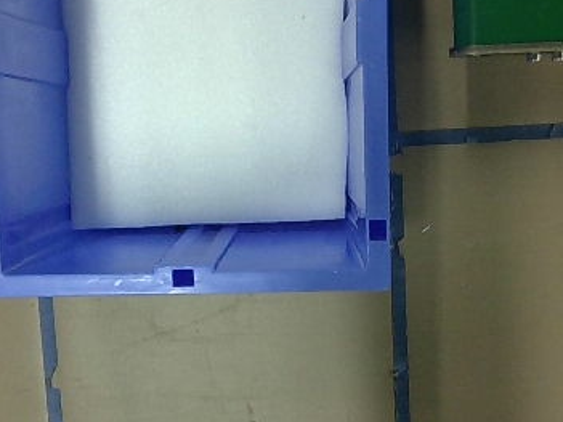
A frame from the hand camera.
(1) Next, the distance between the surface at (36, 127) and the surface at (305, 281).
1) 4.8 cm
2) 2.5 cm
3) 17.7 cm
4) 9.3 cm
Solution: 3)
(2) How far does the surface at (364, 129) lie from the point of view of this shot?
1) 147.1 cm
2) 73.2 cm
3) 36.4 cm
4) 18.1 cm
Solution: 3)
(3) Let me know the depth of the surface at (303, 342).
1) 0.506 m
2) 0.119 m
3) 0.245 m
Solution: 1)
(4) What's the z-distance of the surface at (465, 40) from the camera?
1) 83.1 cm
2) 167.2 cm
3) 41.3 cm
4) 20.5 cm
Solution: 3)
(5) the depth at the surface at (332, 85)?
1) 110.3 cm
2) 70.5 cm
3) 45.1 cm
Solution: 3)
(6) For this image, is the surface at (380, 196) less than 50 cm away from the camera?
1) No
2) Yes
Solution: 2)
